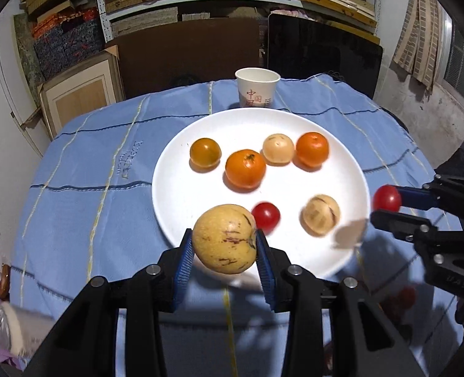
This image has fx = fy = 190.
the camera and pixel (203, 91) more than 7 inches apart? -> Yes.
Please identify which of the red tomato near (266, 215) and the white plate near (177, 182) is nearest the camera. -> red tomato
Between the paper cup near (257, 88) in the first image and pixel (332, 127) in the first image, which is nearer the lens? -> paper cup near (257, 88) in the first image
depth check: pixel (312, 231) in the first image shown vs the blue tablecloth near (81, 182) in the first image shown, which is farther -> blue tablecloth near (81, 182) in the first image shown
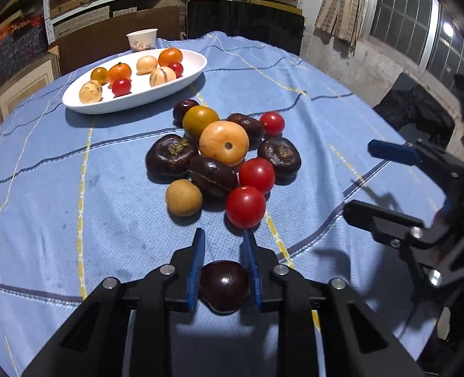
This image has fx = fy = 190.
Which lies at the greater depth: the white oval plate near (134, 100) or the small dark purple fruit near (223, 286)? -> white oval plate
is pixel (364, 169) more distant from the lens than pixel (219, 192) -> Yes.
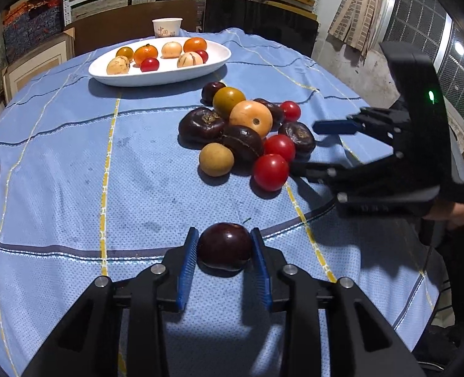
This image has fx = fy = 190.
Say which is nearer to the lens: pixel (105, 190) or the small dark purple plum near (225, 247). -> small dark purple plum near (225, 247)
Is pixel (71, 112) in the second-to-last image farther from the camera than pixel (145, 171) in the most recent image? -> Yes.
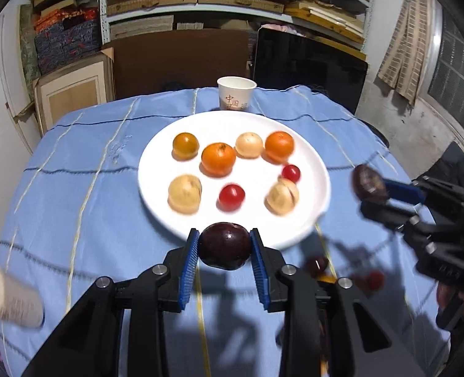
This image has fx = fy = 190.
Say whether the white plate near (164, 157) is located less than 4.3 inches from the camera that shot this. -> No.
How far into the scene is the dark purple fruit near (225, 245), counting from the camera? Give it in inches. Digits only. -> 4.0
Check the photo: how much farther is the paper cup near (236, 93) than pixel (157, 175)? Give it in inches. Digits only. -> 2.7
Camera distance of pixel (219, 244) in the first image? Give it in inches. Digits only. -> 3.6
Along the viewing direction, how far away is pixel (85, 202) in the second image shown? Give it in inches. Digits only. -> 5.4
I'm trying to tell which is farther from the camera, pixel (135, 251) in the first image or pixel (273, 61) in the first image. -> pixel (273, 61) in the first image
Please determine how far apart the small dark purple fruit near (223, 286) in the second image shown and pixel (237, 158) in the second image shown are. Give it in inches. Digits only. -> 4.2
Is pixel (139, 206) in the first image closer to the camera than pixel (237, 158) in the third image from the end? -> No.
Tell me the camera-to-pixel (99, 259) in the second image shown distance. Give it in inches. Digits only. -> 4.4
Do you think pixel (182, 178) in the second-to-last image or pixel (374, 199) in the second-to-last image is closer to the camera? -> pixel (374, 199) in the second-to-last image
